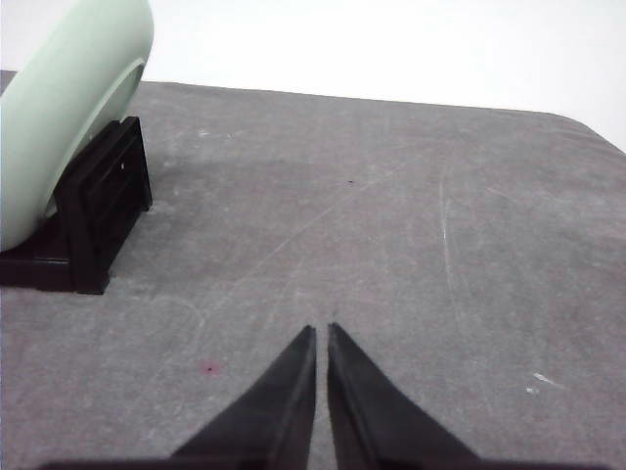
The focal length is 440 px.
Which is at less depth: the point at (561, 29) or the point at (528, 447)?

the point at (528, 447)

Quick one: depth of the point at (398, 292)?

~31.9 cm

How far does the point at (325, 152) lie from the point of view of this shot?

~51.6 cm

